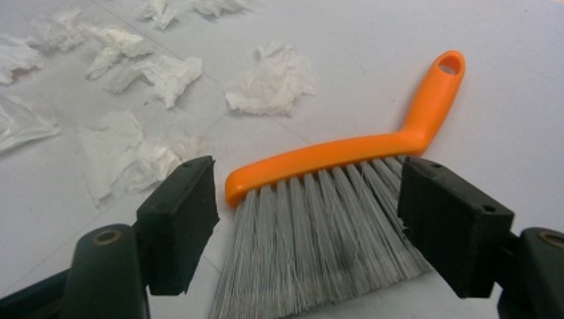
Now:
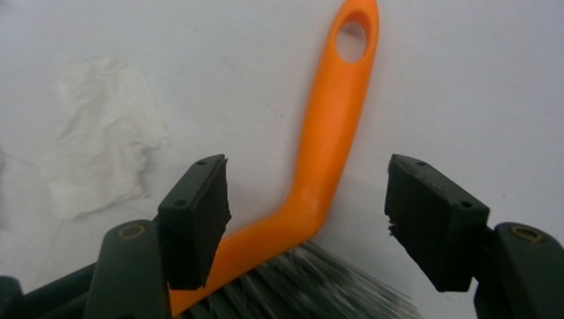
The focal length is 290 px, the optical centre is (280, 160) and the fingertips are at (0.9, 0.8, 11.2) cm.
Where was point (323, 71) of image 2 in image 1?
[430, 75]
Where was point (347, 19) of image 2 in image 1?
[445, 59]
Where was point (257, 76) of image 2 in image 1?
[380, 78]
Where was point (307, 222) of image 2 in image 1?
[416, 141]
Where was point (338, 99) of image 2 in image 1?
[440, 87]
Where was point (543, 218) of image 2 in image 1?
out of view
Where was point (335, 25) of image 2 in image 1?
[438, 60]
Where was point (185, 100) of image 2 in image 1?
[331, 78]
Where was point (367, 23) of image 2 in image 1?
[459, 61]
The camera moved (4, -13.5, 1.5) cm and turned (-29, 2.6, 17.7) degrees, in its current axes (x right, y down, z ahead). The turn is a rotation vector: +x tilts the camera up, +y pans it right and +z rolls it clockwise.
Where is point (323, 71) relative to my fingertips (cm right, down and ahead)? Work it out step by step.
Match in image 1: (430, 75)
Lens distortion: small
Without the rotation = (430, 75) rotated by (29, -2.6, -17.7) degrees = (398, -192)
Shift in y = -192 − 71 = -263 px
Pixels from centre = -192 − 160 = -352 px
Depth = (focal length × move down − pixels from centre × move ahead) ÷ shift = (290 × (-13.5) − (-352) × 1.5) ÷ (-263) = (-3915 − (-528)) ÷ (-263) = -3387 ÷ (-263) = 12.9 cm
Right of the camera = (x − centre x) × depth ÷ focal length = (323 − 280) × 12.9 ÷ 290 = 1.9 cm
Down from the camera = (y − centre y) × depth ÷ focal length = (71 − 160) × 12.9 ÷ 290 = -4.0 cm
From the fingertips = (right, down, depth) − fingertips = (1.9, -4.0, 12.9) − (0.9, 0.8, 11.2) = (1.0, -4.8, 1.7) cm
Would the fingertips close on that exact spot? no
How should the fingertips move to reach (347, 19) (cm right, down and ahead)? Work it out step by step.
Match in image 1: (445, 59)
Lens distortion: small
Without the rotation = (445, 59) rotated by (29, -2.6, -17.7) degrees = (418, -233)
Shift in y = -233 − 19 = -252 px
Pixels from centre = -233 − 160 = -393 px
Depth = (focal length × move down − pixels from centre × move ahead) ÷ shift = (290 × (-13.5) − (-393) × 1.5) ÷ (-252) = (-3915 − (-589.5)) ÷ (-252) = -3325.5 ÷ (-252) = 13.2 cm
Right of the camera = (x − centre x) × depth ÷ focal length = (347 − 280) × 13.2 ÷ 290 = 3.0 cm
Down from the camera = (y − centre y) × depth ÷ focal length = (19 − 160) × 13.2 ÷ 290 = -6.4 cm
From the fingertips = (right, down, depth) − fingertips = (3.0, -6.4, 13.2) − (0.9, 0.8, 11.2) = (2.1, -7.2, 2.0) cm
Would the fingertips close on that exact spot? no
